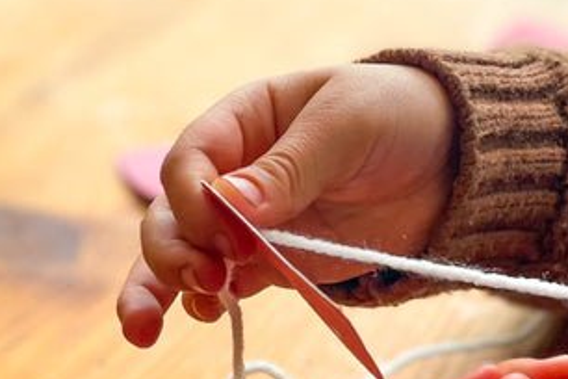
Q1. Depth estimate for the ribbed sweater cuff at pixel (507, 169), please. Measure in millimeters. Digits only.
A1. 438

